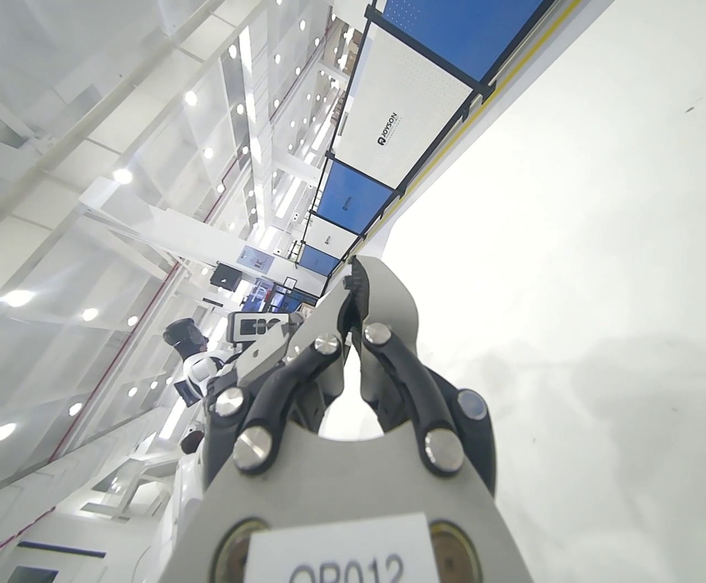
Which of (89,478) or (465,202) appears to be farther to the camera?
(89,478)

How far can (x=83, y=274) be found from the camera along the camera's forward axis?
3.922 meters

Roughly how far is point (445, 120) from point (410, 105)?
0.358 meters

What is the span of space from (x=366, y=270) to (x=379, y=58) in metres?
2.577

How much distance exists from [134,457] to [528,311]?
25.842ft

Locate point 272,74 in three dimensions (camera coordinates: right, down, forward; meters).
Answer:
(-1.832, -4.372, 5.332)

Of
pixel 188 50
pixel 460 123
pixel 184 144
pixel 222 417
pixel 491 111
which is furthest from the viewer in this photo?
pixel 184 144

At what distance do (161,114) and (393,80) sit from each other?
147.09 inches

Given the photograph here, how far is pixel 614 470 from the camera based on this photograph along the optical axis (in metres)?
0.126

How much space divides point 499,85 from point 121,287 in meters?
6.388

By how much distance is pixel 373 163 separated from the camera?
2.933 m

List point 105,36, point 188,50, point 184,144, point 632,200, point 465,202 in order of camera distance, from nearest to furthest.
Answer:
point 632,200 → point 465,202 → point 105,36 → point 188,50 → point 184,144

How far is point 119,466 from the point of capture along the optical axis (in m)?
5.017

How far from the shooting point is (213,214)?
18.400ft

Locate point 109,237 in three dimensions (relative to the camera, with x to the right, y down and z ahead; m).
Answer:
(-4.130, -0.653, 4.054)

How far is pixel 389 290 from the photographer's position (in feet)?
0.360

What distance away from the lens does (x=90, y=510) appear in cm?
434.9

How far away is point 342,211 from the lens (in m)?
3.913

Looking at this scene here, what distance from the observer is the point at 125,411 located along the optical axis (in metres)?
5.454

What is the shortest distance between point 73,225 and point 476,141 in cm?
543.5

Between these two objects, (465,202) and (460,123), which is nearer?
(465,202)

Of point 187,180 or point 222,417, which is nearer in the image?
point 222,417

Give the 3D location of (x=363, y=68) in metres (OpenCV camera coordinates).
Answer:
(0.054, -1.763, 2.092)
